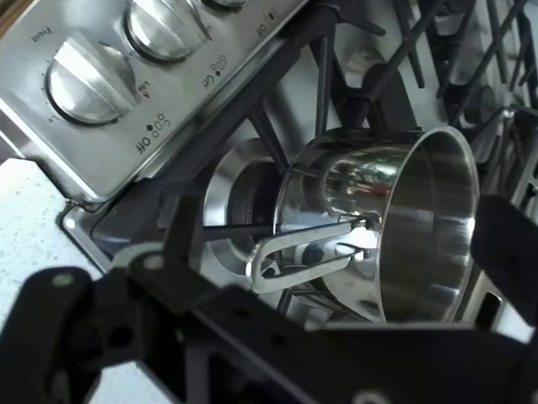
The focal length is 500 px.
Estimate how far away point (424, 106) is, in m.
0.660
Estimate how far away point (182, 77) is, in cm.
34.6
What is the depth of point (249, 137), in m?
0.463
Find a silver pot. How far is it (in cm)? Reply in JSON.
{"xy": [378, 194], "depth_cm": 33.2}
